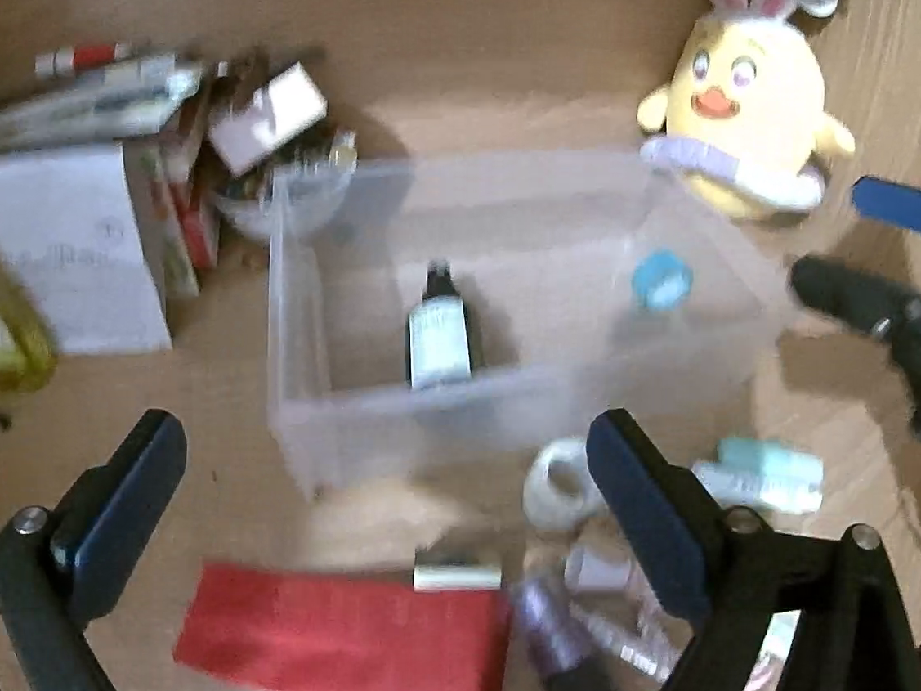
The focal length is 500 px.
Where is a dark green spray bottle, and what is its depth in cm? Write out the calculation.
Pixel: (438, 330)
Edge pixels: (404, 326), (470, 322)
Span in the image = √((470 − 404)² + (326 − 322)²) = 66 px
True span ≈ 3.3 cm
Depth = focal length × true span / span in the image = 500 × 3.3 / 66 = 25.0 cm
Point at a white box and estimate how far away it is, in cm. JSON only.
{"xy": [61, 243], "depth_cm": 22.9}
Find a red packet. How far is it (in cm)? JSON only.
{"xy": [339, 635], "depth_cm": 15.0}
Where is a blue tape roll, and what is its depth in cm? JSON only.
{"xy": [660, 281], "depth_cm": 27.8}
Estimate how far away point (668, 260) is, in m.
0.28
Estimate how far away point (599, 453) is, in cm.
10.2
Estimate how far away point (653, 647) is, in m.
0.14
